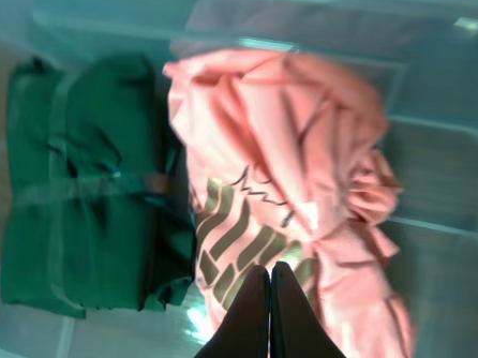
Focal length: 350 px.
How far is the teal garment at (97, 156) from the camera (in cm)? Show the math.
Real size ≈ 14.9 cm
Endpoints: (97, 62), (97, 308)
Size in pixels = 308 − 62 = 246 px
Distance from the camera = focal length × real size / size in pixels = 350 × 14.9 / 246 = 21.2 cm
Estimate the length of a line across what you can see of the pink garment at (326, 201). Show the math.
Real size ≈ 11.4 cm
Endpoints: (198, 222), (398, 190)
Size in pixels = √((398 − 198)² + (222 − 190)²) = 203 px
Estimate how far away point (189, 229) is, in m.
0.221
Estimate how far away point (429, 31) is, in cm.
24.4
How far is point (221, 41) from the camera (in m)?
0.267
